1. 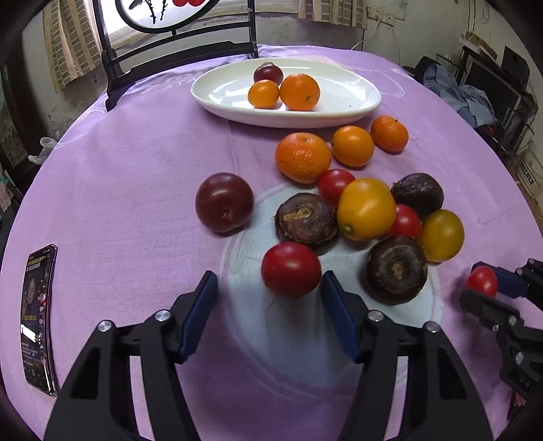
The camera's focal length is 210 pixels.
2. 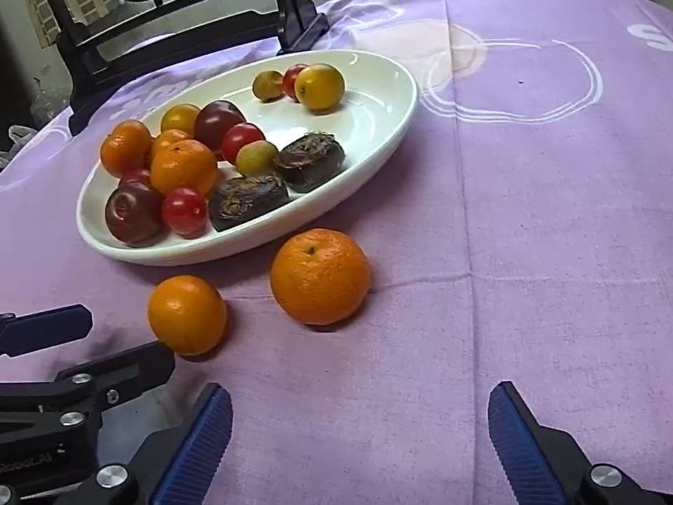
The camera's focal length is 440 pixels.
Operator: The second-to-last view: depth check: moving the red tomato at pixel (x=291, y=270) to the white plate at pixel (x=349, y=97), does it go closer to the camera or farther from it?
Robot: farther
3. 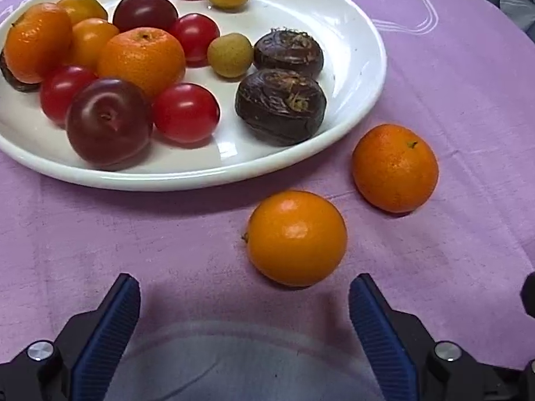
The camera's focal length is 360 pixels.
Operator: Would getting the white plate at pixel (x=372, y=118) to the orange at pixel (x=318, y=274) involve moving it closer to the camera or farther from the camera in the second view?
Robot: closer
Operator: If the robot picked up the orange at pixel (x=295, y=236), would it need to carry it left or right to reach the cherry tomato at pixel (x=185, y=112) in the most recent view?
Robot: left
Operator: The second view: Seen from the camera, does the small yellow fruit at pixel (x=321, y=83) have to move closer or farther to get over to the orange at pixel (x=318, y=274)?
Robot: closer
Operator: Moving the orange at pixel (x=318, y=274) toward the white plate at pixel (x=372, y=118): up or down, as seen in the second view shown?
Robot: up
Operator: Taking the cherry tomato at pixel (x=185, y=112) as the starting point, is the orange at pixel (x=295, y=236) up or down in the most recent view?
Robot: down
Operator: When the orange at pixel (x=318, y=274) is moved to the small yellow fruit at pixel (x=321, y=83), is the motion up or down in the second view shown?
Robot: up
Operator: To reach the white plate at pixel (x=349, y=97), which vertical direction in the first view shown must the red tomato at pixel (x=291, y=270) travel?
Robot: up
